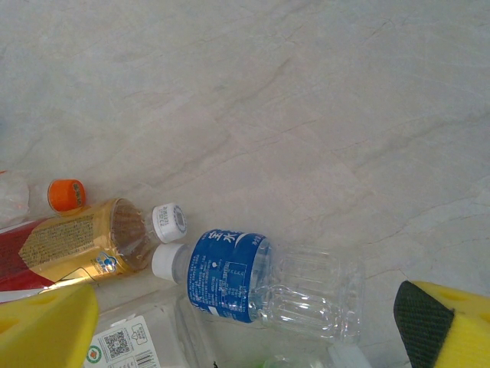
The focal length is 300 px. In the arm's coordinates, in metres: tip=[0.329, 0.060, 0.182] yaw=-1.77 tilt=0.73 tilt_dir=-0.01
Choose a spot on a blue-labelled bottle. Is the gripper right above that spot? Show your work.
Blue-labelled bottle: pixel (242, 277)
Spot straight below the gripper: (272, 279)
Offset right in the picture: about -0.021 m
Offset up in the picture: about 0.001 m
Picture right, in the arm's axes = (cos(yaw), sin(yaw)) = (cos(-1.77), sin(-1.77)) = (-0.198, -0.980)
Picture up, in the arm's axes = (-sin(yaw), cos(yaw)) = (0.980, -0.198)
Move = offset right * picture right + offset up * picture up = -0.021 * (-0.198, -0.980) + 0.001 * (0.980, -0.198) = (0.005, 0.020) m
New position = tip + move = (0.329, 0.060) + (0.005, 0.020) = (0.334, 0.080) m
Distance to move = sqrt(0.005^2 + 0.020^2) = 0.021 m
Lined up (within 0.02 m)? 0.021 >= 0.02, so no
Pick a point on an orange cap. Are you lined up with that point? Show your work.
Orange cap: pixel (65, 192)
Spot straight below the gripper: (272, 279)
Offset right in the picture: about -0.191 m
Offset up in the picture: about 0.075 m
Picture right, in the arm's axes = (cos(yaw), sin(yaw)) = (cos(-1.77), sin(-1.77)) = (-0.198, -0.980)
Picture up, in the arm's axes = (-sin(yaw), cos(yaw)) = (0.980, -0.198)
Move = offset right * picture right + offset up * picture up = -0.191 * (-0.198, -0.980) + 0.075 * (0.980, -0.198) = (0.111, 0.172) m
New position = tip + move = (0.329, 0.060) + (0.111, 0.172) = (0.440, 0.232) m
Distance to move = sqrt(0.111^2 + 0.172^2) = 0.205 m
Lined up (within 0.02 m)? 0.205 >= 0.02, so no
